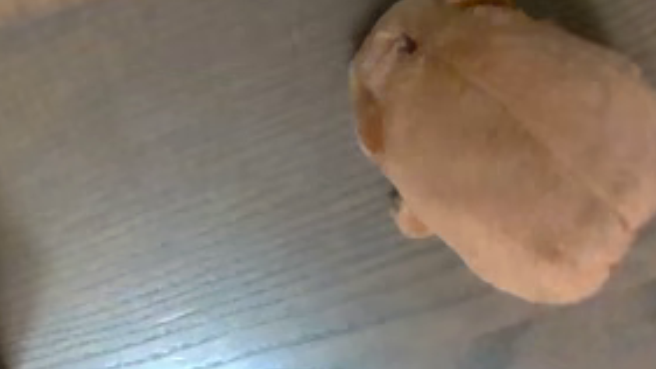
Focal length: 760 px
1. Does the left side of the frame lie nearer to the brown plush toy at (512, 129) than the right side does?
no
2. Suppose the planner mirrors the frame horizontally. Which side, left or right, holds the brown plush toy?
left
